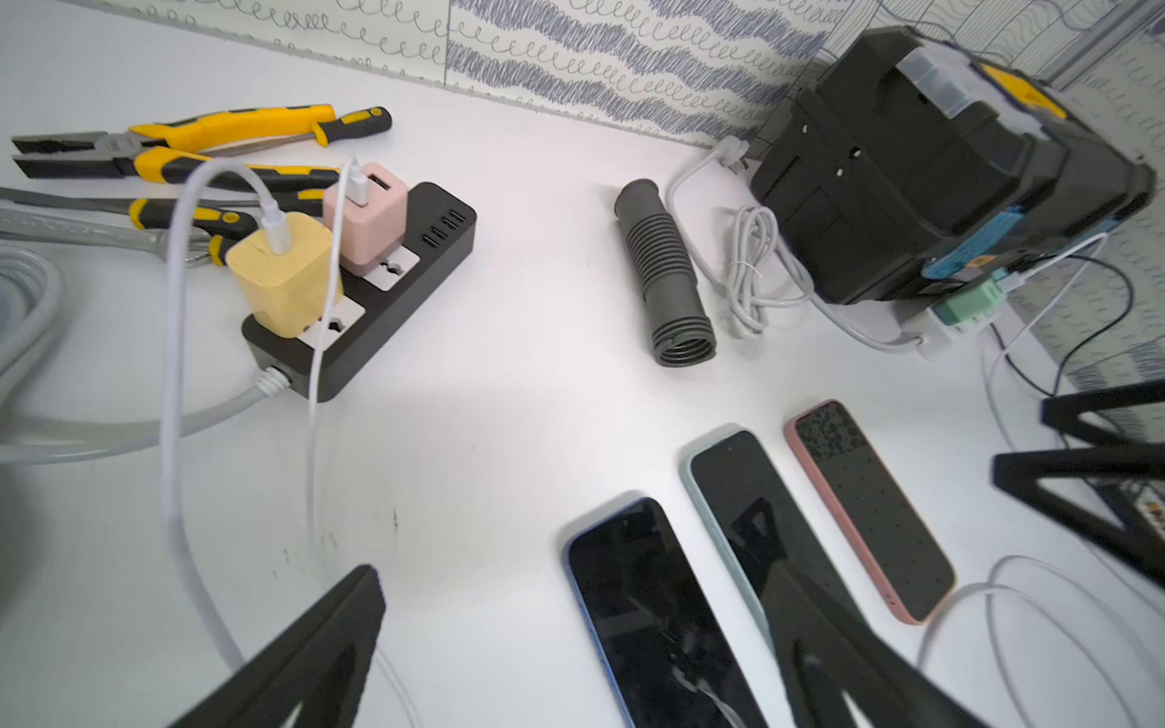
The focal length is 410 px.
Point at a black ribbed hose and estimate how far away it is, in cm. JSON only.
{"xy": [681, 327], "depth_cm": 30.1}
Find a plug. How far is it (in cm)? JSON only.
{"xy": [374, 221], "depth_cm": 21.6}
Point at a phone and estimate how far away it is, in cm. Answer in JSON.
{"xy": [904, 559], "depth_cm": 29.9}
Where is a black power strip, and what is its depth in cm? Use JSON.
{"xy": [443, 221], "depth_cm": 28.9}
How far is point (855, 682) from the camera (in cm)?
7.0
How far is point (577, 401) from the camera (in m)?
0.289
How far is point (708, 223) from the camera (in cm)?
45.0
